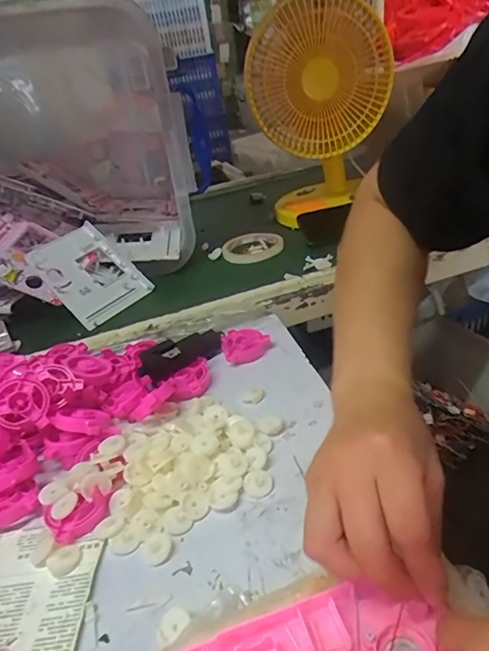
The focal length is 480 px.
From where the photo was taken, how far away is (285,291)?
24.61 inches

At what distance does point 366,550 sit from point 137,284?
0.565 m

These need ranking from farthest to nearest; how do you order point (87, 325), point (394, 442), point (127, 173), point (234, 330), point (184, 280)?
1. point (127, 173)
2. point (184, 280)
3. point (87, 325)
4. point (234, 330)
5. point (394, 442)

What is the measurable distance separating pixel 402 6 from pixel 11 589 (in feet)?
7.768

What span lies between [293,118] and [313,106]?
3.5 centimetres

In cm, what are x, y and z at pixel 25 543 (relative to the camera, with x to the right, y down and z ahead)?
(-17.3, 17.3, 38.2)

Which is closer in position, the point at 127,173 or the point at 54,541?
the point at 54,541

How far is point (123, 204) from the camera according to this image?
905 millimetres

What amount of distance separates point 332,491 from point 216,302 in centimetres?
40.3

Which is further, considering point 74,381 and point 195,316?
point 195,316

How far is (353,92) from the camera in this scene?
2.396 feet

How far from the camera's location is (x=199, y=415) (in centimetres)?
46.1

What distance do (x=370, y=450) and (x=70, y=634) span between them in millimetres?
232

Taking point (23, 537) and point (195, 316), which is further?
point (195, 316)

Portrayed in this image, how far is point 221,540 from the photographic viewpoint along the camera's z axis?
0.347 metres

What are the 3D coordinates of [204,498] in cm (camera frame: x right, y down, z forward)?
(-3.1, 13.8, 37.8)

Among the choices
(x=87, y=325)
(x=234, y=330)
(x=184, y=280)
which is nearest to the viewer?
(x=234, y=330)

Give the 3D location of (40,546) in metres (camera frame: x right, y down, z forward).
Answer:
(-0.156, 0.170, 0.369)

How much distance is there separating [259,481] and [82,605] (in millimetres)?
149

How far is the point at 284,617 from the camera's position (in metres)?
0.253

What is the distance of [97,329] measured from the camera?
0.646 metres

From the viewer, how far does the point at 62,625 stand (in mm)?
315

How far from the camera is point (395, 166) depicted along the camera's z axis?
0.392 metres
